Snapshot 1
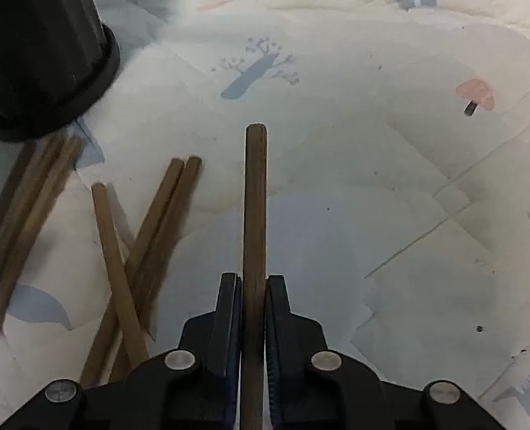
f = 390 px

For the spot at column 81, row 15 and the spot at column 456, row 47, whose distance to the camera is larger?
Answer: The spot at column 456, row 47.
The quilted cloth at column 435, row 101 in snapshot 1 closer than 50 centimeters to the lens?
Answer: Yes.
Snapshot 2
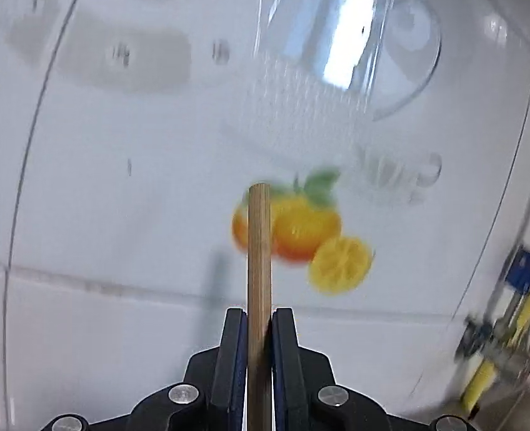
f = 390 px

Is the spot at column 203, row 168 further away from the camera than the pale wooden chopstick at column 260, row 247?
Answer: Yes.
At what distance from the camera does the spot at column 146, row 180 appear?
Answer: 16.1 centimeters.
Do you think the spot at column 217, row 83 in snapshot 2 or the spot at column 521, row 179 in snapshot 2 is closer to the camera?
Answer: The spot at column 217, row 83 in snapshot 2.
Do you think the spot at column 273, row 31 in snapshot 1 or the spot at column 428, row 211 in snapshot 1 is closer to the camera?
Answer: The spot at column 428, row 211 in snapshot 1.
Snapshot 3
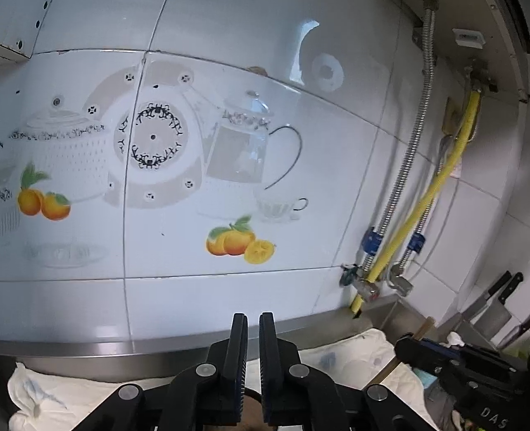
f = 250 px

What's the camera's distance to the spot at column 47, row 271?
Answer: 20.9 centimeters.
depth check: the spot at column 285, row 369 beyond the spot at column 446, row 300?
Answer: No.
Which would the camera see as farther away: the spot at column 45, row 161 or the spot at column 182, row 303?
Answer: The spot at column 182, row 303.
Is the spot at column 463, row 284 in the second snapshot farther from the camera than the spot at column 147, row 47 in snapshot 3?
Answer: Yes.
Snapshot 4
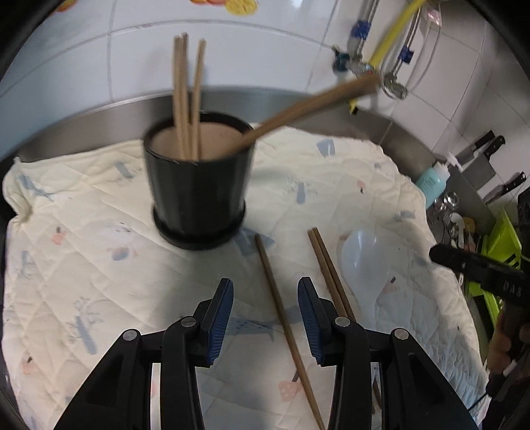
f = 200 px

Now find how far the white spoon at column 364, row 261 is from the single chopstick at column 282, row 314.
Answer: 13.8 centimeters.
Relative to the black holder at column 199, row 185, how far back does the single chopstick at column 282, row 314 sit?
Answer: 4.0 centimeters.
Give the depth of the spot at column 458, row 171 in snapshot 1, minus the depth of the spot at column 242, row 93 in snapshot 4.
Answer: -7.0 centimeters.
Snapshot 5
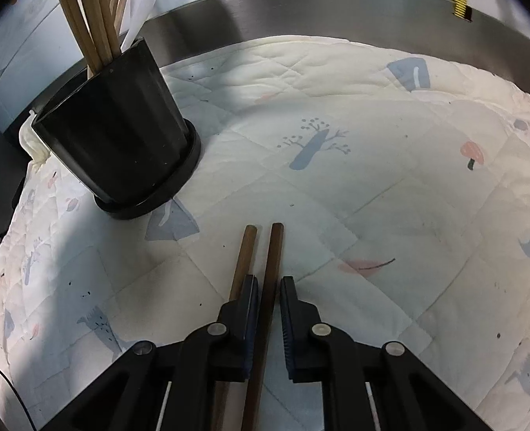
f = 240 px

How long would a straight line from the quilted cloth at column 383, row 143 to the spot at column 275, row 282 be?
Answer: 12.8 centimeters.
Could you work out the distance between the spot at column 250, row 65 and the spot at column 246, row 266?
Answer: 20.2 centimeters.
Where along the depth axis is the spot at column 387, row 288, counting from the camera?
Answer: 11.2 centimeters.
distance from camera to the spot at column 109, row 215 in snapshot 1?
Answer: 17.7 centimeters.
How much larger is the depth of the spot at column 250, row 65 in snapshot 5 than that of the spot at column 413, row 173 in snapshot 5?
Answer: 7.0 centimeters.
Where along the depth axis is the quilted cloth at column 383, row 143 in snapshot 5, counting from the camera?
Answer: 16.1 centimeters.
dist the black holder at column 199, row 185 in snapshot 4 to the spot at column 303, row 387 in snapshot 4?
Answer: 19.9 centimeters.
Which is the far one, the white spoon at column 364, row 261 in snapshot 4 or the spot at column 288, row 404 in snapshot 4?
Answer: The white spoon at column 364, row 261 in snapshot 4.
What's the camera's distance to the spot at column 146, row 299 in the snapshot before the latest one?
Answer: 16.6 centimeters.
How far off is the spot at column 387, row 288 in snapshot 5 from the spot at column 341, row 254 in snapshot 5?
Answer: 3.3 centimeters.
